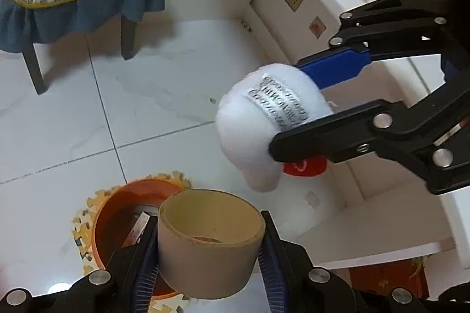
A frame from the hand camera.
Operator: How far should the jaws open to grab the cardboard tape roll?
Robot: 34 mm
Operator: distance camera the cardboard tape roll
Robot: 103 mm
